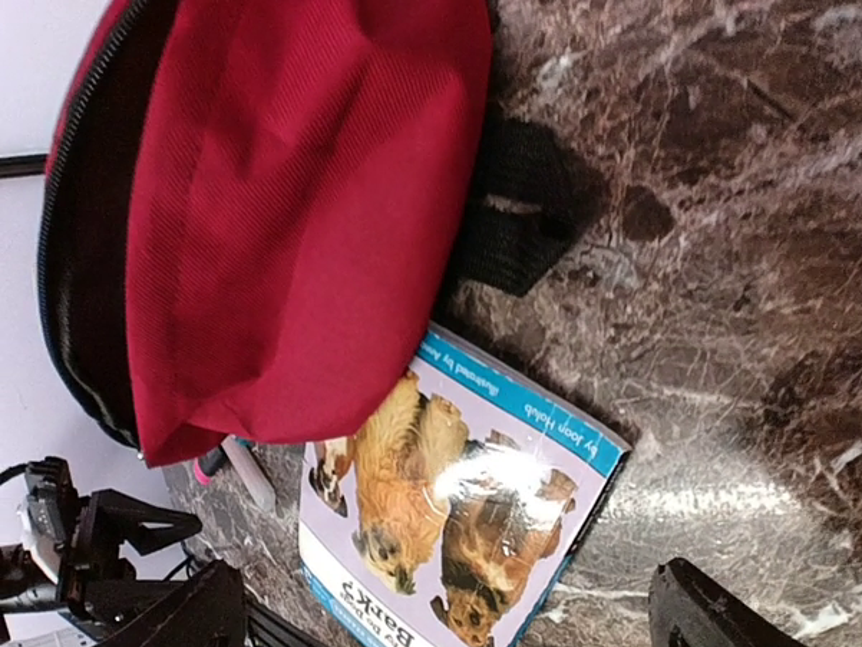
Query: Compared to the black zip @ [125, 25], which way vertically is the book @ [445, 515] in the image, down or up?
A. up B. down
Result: B.
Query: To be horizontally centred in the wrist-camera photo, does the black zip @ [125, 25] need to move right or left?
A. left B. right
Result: B.
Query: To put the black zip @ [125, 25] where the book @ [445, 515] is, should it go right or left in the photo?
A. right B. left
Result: A.
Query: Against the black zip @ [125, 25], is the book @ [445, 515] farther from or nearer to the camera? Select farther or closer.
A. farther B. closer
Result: A.
